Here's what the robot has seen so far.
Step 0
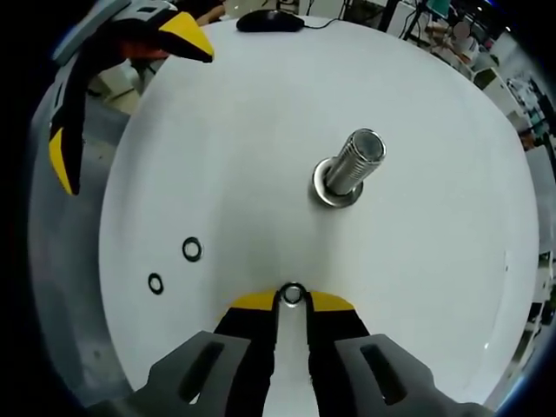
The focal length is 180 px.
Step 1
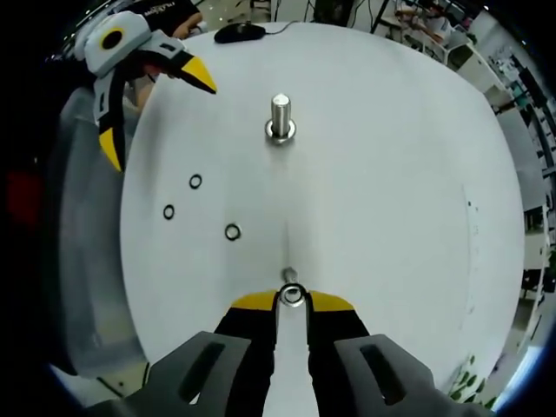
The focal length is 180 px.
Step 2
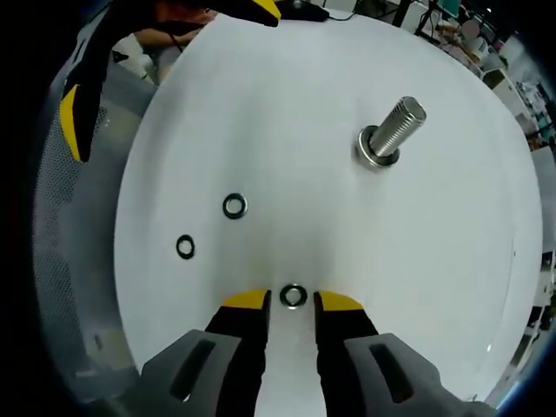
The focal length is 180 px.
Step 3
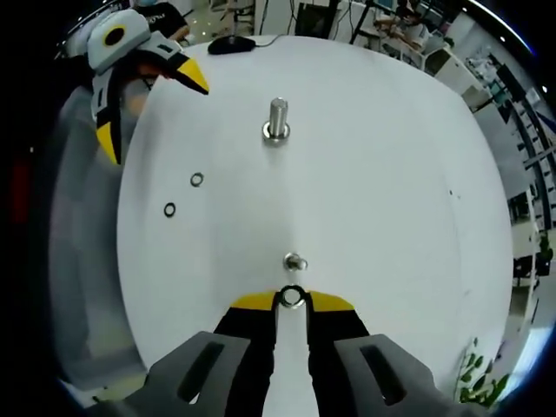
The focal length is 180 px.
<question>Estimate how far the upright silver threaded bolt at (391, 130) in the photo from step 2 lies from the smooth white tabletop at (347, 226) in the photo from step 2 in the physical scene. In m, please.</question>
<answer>0.073 m</answer>
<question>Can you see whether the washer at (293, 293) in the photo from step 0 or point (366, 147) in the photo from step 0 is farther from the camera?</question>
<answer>The washer at (293, 293) in the photo from step 0</answer>
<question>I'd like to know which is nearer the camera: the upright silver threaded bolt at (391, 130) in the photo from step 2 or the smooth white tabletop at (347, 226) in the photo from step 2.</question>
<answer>The upright silver threaded bolt</answer>
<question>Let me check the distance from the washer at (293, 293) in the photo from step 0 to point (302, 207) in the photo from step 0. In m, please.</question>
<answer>0.062 m</answer>
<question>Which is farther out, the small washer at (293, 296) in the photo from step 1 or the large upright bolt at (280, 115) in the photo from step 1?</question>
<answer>The large upright bolt</answer>
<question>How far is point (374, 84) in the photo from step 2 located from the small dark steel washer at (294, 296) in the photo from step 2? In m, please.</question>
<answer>0.221 m</answer>
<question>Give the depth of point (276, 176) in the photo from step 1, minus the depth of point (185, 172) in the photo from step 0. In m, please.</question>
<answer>0.066 m</answer>
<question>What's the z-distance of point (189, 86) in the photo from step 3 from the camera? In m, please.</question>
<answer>0.140 m</answer>
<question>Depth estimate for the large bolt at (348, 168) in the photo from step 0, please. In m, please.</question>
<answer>0.084 m</answer>
